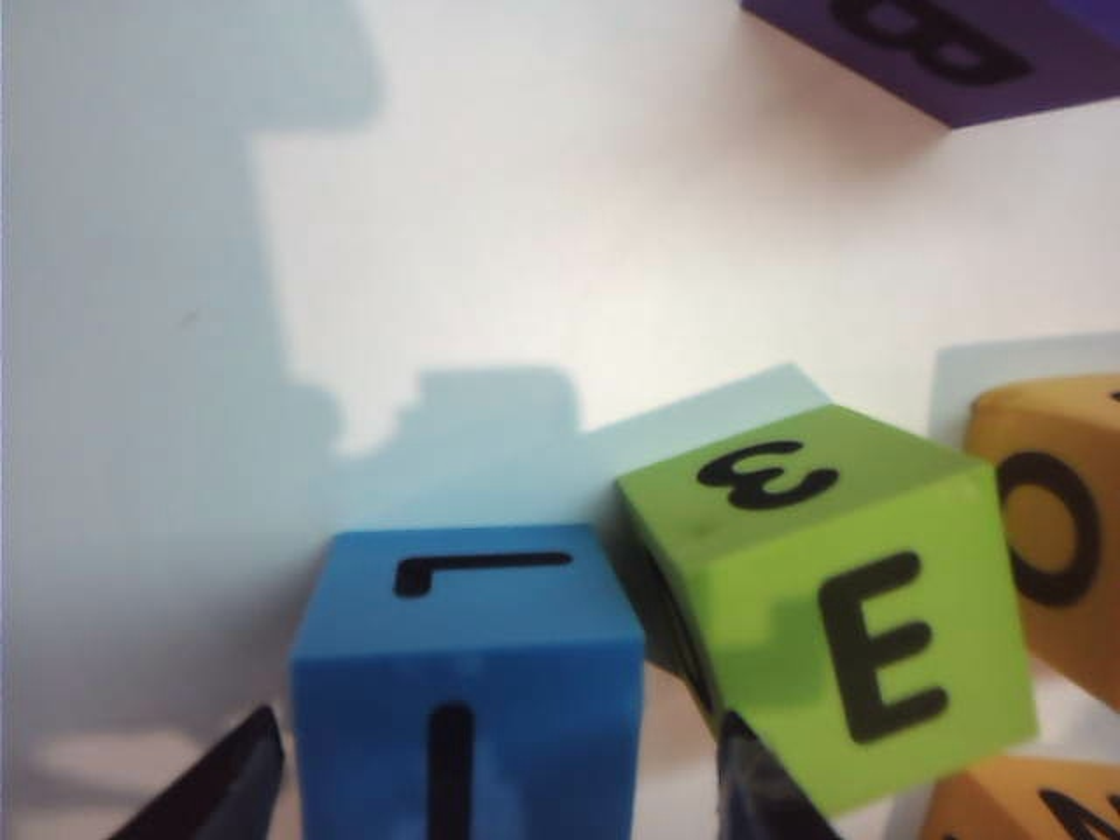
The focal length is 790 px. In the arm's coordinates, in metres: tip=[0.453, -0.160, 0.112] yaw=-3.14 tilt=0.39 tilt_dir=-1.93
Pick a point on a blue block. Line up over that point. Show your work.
Blue block: at (468, 660)
Where the gripper would land: (490, 668)
Offset right in the image ≈ -0.003 m
Offset up in the image ≈ 0.002 m
Image right, in the arm's axes = (cos(yaw), sin(yaw)) = (cos(-3.14), sin(-3.14)) = (-1.000, -0.002)
Image up, in the arm's axes = (-sin(yaw), cos(yaw)) = (0.002, -1.000)
Move = offset right × image right + offset up × image up = -0.003 × (-1.000, -0.002) + 0.002 × (0.002, -1.000) = (0.003, -0.002) m
Target = tip + move = (0.453, -0.160) + (0.003, -0.002) = (0.456, -0.162) m
Distance to move = √(0.003² + (-0.002)²) = 0.004 m
Lined up before moving (within 0.02 m)? 0.004 < 0.02, so yes
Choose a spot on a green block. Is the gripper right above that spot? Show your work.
Green block: at (826, 543)
Where the gripper would land: (490, 668)
Offset right in the image ≈ 0.049 m
Offset up in the image ≈ 0.018 m
Image right, in the arm's axes = (cos(yaw), sin(yaw)) = (cos(-3.14), sin(-3.14)) = (-1.000, -0.002)
Image up, in the arm's axes = (-sin(yaw), cos(yaw)) = (0.002, -1.000)
Move = offset right × image right + offset up × image up = 0.049 × (-1.000, -0.002) + 0.018 × (0.002, -1.000) = (-0.049, -0.018) m
Target = tip + move = (0.453, -0.160) + (-0.049, -0.018) = (0.404, -0.178) m
Distance to move = √((-0.049)² + (-0.018)²) = 0.052 m
Lined up (within 0.02 m)? 0.052 ≥ 0.02, so no
